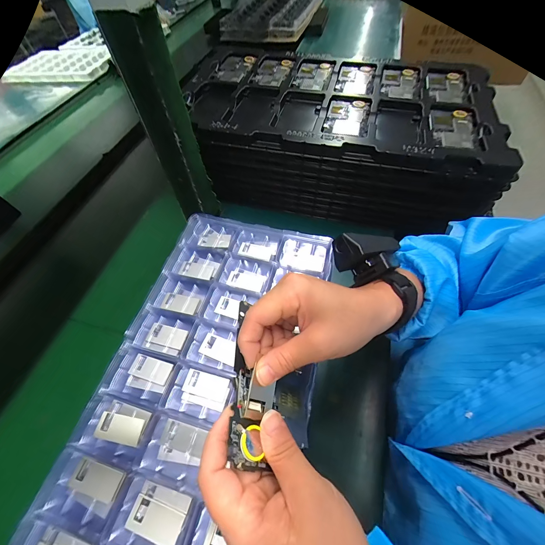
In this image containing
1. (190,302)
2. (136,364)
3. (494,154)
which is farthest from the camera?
(494,154)

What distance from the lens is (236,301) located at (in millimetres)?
309

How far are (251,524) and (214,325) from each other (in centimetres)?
18.1

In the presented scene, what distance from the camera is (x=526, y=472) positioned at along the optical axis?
6.33 inches

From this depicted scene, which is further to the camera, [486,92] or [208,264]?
[486,92]

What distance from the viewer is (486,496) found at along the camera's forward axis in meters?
0.161

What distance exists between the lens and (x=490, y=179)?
0.368m

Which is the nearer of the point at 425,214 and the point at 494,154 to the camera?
the point at 494,154

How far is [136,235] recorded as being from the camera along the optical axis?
21.28 inches

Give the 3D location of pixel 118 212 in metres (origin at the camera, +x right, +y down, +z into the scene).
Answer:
(-0.471, -0.185, 0.805)

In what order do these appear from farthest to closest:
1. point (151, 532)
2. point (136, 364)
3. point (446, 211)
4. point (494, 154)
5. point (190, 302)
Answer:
point (446, 211), point (494, 154), point (190, 302), point (136, 364), point (151, 532)

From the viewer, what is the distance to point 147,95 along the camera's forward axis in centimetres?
28.9

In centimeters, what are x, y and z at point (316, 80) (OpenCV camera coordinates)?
(8.8, -38.7, 52.9)

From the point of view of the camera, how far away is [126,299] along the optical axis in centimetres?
48.8

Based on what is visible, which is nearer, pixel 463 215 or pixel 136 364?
pixel 136 364

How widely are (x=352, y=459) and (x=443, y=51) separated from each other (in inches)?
65.30

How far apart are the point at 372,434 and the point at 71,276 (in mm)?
882

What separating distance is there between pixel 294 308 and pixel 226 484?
110 mm

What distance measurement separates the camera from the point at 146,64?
264 millimetres

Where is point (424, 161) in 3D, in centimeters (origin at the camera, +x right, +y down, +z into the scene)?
(21.7, -15.8, 37.5)

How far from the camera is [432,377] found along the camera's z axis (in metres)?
0.223

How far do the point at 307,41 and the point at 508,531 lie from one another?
1545mm

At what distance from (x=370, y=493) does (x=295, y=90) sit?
0.637 m
